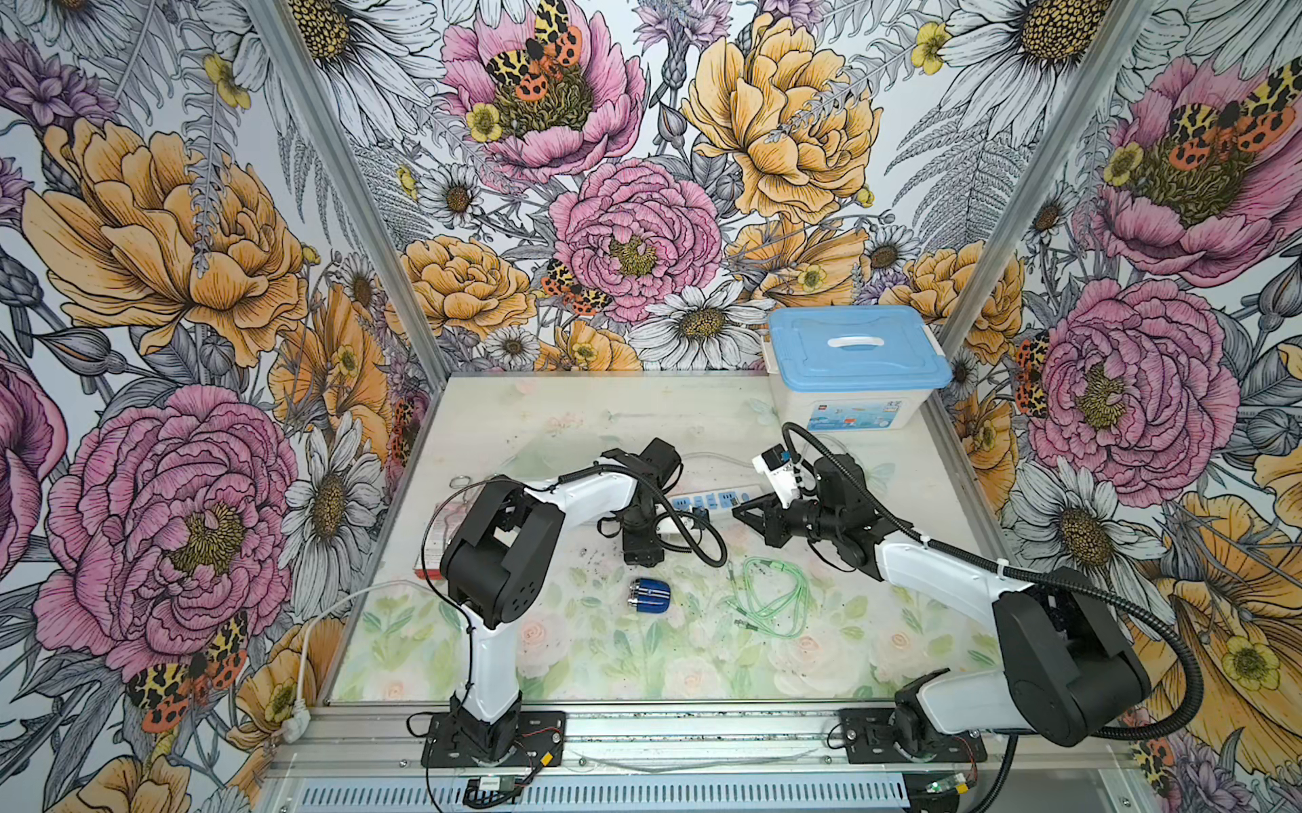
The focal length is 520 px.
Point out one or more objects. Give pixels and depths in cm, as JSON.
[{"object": "blue lidded storage box", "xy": [830, 368], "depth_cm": 101.6}]
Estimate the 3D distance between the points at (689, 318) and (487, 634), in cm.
81.3
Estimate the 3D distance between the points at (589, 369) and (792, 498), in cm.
66.2
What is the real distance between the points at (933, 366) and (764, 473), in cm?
46.8
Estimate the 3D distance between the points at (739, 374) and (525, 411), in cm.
52.8
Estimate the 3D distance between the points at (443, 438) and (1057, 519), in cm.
119.1
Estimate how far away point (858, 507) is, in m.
0.706
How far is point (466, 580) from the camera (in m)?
0.526
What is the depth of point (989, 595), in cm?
49.0
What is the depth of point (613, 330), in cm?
119.0
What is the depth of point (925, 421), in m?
1.155
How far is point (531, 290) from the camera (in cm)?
110.8
